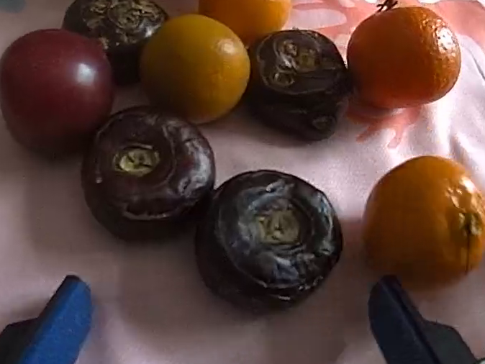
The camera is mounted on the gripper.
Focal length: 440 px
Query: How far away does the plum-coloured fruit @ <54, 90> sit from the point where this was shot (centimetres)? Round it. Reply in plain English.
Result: Measured from the camera, the plum-coloured fruit @ <54, 90> is 12 centimetres away.
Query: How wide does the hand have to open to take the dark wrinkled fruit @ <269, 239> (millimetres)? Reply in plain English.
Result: The real width of the dark wrinkled fruit @ <269, 239> is roughly 42 millimetres.
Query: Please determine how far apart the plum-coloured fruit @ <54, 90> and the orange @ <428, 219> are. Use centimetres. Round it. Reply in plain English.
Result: The straight-line distance between the plum-coloured fruit @ <54, 90> and the orange @ <428, 219> is 11 centimetres.
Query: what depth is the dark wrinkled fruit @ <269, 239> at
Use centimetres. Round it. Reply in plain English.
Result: Relative to the camera, the dark wrinkled fruit @ <269, 239> sits at a depth of 11 centimetres.
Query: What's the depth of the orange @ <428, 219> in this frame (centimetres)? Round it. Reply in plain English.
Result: Relative to the camera, the orange @ <428, 219> sits at a depth of 11 centimetres.
